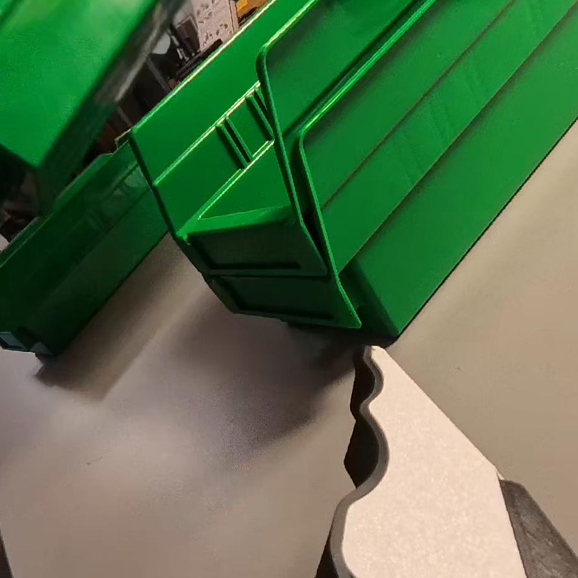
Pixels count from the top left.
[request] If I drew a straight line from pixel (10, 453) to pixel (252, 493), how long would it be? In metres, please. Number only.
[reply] 0.266
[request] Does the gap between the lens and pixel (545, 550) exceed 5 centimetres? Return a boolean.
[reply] True
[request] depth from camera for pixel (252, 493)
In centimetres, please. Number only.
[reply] 20.5
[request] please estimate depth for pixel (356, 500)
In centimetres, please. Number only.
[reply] 8.3
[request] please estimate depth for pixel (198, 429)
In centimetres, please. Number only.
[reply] 25.8
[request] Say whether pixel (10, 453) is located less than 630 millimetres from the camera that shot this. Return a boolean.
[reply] True
